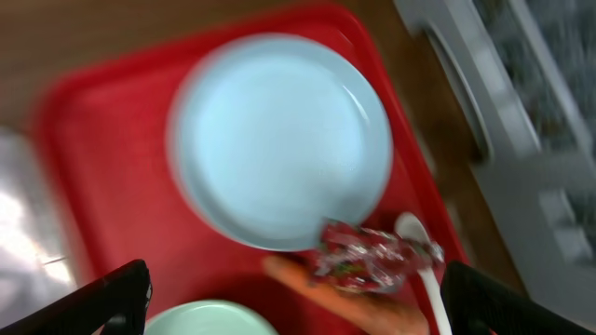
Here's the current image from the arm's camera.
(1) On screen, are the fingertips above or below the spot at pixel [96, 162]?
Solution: The fingertips appear below the spot at pixel [96, 162] in the image.
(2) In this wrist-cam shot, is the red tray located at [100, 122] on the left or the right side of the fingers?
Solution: Left, I think.
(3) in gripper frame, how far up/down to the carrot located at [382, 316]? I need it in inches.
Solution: It's 5.5 inches down in the gripper's frame.
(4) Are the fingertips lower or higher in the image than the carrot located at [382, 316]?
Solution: The fingertips are higher in the image.
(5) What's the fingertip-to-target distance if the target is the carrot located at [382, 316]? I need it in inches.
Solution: About 7.2 inches.
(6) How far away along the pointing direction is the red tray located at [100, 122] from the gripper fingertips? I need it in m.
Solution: About 0.174 meters along the axis.
